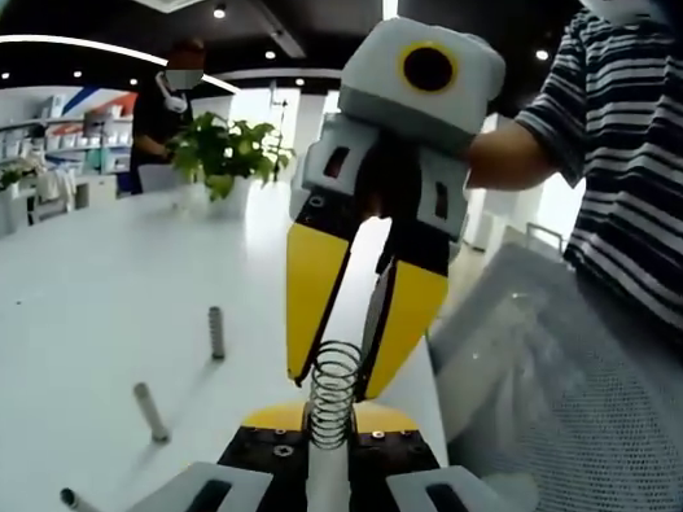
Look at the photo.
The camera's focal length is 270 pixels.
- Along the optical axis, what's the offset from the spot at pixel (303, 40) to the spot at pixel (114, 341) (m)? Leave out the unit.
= -2.995
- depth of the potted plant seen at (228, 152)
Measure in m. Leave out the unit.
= 0.713
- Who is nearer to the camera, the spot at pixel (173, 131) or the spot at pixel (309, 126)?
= spot at pixel (173, 131)
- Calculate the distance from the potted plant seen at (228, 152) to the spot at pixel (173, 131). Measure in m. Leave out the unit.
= 0.664
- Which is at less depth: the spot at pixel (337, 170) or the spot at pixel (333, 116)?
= spot at pixel (337, 170)
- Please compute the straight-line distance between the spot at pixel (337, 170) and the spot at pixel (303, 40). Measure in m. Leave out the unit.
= 4.535
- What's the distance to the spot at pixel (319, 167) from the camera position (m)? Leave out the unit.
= 0.109
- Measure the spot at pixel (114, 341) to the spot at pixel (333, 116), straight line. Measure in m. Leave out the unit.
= 0.308
